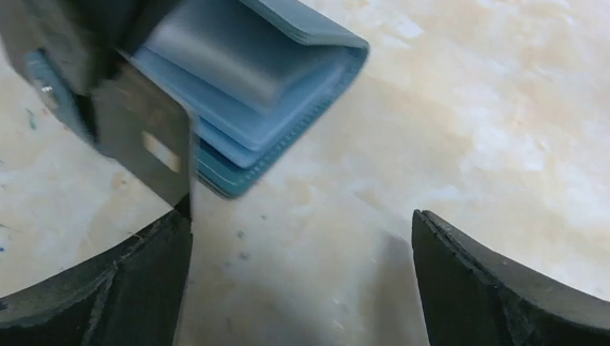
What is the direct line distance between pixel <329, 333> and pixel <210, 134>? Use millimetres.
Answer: 76 millimetres.
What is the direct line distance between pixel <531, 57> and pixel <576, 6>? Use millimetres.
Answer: 53 millimetres.
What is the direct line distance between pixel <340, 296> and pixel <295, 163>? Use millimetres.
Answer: 51 millimetres.
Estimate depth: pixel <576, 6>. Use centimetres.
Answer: 23.8 centimetres.
